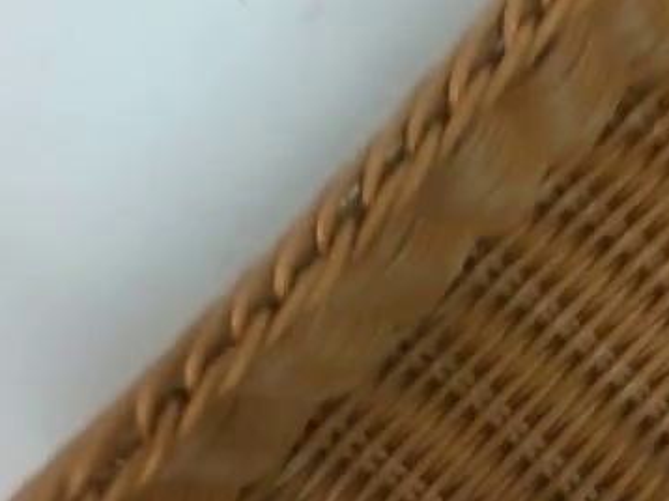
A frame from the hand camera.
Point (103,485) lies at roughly 0.21 m from the camera.
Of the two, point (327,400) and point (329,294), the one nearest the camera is point (329,294).
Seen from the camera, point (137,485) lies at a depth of 0.21 m.
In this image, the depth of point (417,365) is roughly 0.26 m.
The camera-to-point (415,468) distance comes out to 0.26 m.
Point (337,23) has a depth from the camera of 0.28 m.
